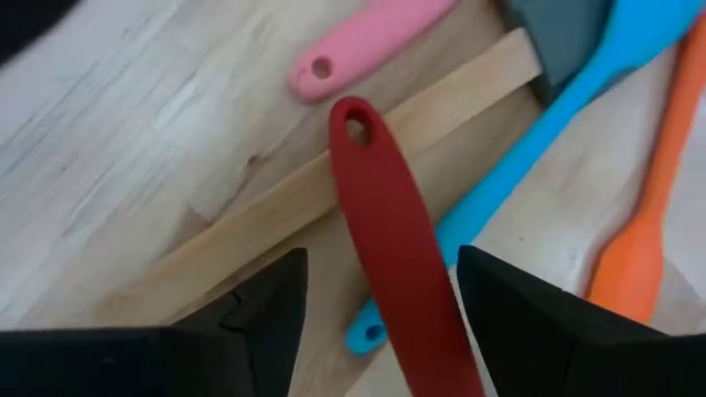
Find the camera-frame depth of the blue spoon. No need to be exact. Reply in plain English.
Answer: Along the camera's viewing axis, the blue spoon is 5 inches out.
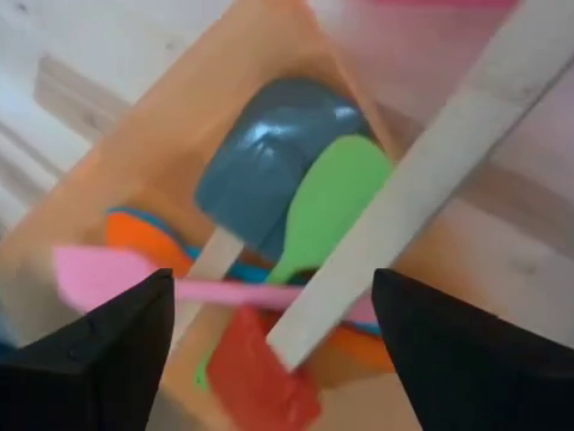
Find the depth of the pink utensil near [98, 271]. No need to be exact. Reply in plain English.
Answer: Along the camera's viewing axis, the pink utensil near [98, 271] is 9 inches out.
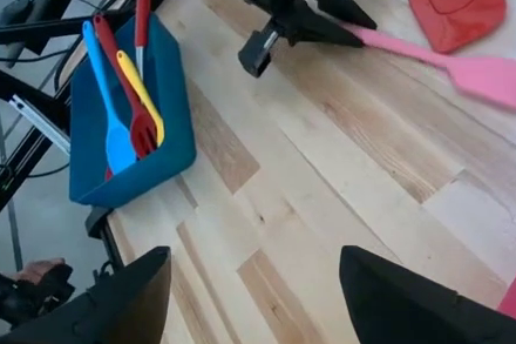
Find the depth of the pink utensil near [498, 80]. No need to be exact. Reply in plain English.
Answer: Along the camera's viewing axis, the pink utensil near [498, 80] is 12 inches out.
